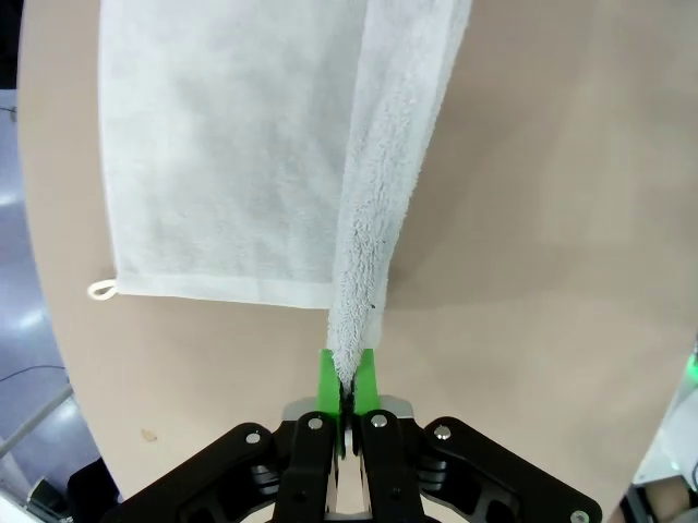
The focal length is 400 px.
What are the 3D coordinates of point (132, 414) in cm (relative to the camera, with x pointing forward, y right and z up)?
(34.0, -21.7, -14.7)

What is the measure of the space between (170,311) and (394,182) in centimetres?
22.9

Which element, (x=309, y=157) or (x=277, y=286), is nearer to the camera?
(x=309, y=157)

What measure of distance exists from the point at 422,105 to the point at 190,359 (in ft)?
0.877

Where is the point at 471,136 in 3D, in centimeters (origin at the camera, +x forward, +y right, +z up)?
(21.6, 7.3, 7.8)

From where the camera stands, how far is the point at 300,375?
287 millimetres

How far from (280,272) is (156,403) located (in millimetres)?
194

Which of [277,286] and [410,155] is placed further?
[277,286]

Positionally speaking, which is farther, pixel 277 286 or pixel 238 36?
pixel 277 286

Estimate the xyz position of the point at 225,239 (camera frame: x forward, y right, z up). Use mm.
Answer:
(260, -83, 20)

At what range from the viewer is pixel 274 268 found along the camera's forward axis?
0.261m

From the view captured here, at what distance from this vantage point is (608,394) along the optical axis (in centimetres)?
25.6

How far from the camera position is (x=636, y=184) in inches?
8.08

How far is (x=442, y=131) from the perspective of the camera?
0.218 m

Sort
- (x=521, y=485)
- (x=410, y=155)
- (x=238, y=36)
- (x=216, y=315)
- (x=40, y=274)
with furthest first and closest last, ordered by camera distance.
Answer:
(x=40, y=274)
(x=216, y=315)
(x=238, y=36)
(x=410, y=155)
(x=521, y=485)

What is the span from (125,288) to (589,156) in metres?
0.350

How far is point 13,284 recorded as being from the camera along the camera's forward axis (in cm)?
150.8

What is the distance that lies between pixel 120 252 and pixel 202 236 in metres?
0.080

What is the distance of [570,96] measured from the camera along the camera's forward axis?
197mm

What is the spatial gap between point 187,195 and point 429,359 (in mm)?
202

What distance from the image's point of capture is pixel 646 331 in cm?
23.5

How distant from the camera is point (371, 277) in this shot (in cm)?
13.7

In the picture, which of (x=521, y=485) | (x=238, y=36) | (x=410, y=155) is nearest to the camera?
(x=521, y=485)
